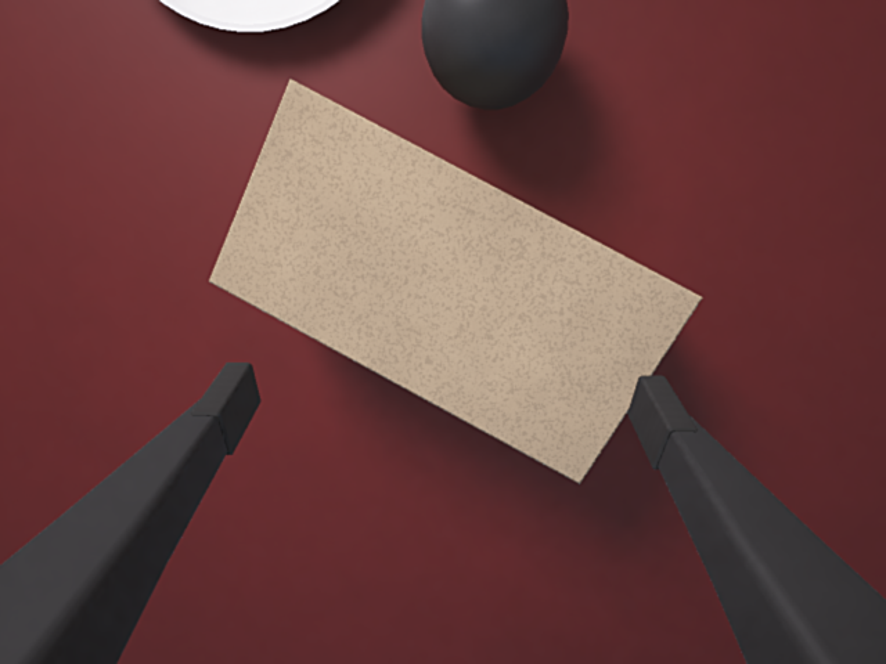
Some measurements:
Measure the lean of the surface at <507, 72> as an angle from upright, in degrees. 38
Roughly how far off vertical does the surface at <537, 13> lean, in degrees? 54
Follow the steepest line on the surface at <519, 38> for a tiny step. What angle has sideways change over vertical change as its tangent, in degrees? 54
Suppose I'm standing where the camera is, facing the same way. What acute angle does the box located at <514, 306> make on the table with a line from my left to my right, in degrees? 28
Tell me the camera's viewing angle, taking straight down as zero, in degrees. 12
